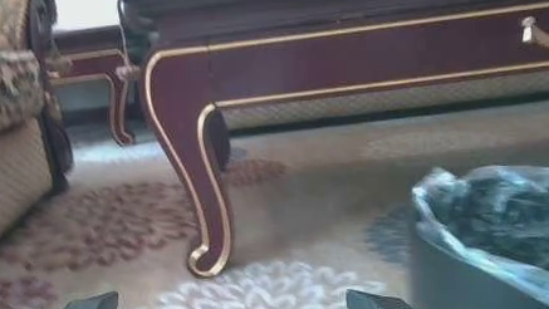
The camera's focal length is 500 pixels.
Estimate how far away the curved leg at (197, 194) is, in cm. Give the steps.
True size ≈ 39.6 cm
Edges: (170, 57), (213, 275)
Size in pixels = √((213 - 170)² + (275 - 57)²) = 222 px
Distance = focal length × true size / size in pixels = 500 × 39.6 / 222 = 89.2 cm
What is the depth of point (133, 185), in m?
1.568
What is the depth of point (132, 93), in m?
2.091
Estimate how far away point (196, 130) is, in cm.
83.8
